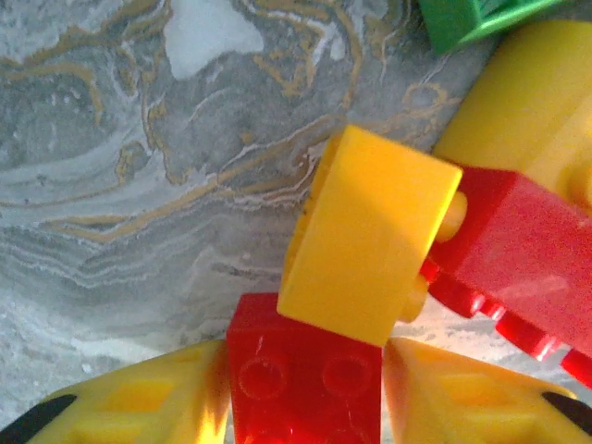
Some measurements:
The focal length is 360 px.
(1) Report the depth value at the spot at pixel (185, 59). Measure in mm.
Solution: 81 millimetres
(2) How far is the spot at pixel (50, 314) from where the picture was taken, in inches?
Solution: 3.6 inches
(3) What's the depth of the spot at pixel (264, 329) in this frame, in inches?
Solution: 2.8 inches
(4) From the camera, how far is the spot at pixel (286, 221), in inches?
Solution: 3.5 inches
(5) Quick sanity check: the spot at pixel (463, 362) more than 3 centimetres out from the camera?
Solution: yes
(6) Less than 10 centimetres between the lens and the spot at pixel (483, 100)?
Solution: yes
